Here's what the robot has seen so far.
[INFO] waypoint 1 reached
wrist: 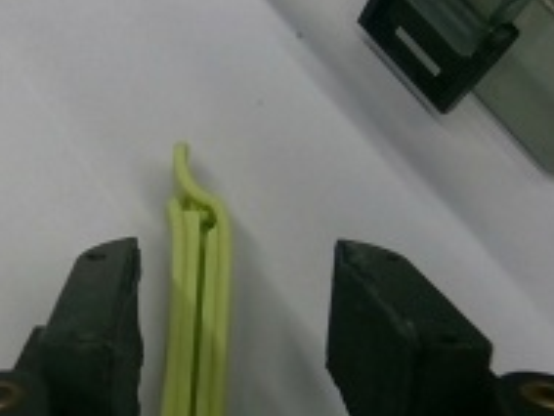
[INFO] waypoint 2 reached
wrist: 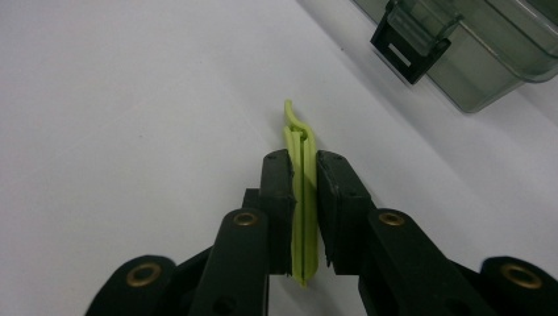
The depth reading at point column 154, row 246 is 4.3 inches.
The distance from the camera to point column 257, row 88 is 5.0 inches.
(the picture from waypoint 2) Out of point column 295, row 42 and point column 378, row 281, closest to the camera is point column 378, row 281.
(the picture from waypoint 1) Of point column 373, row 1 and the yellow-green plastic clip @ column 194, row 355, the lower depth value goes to the yellow-green plastic clip @ column 194, row 355.
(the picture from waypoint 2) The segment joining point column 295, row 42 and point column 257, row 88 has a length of 1.2 inches.
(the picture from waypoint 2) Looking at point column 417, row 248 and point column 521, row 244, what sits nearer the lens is point column 417, row 248.
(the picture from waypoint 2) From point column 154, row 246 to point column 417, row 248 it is 3.6 inches.
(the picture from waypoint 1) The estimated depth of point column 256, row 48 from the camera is 5.6 inches.
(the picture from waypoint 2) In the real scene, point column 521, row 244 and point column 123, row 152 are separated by 6.3 inches, point to point.
